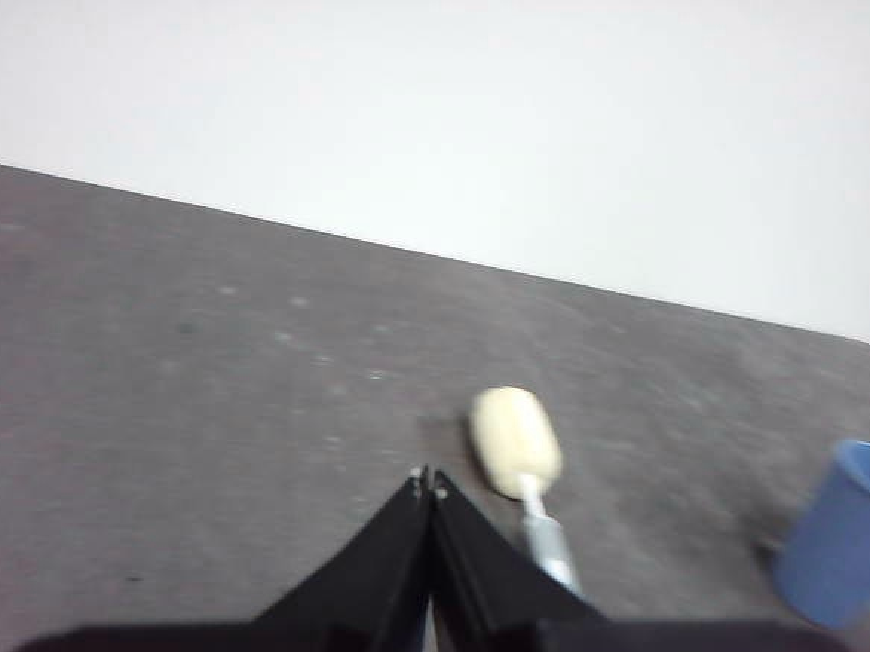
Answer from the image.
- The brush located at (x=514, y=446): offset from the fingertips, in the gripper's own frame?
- 5.7 centimetres to the right / 14.0 centimetres down / 28.4 centimetres forward
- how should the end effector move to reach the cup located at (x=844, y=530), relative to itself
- 25.8 centimetres to the right / 17.7 centimetres down / 24.2 centimetres forward
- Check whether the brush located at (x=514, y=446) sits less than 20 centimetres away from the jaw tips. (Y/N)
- N
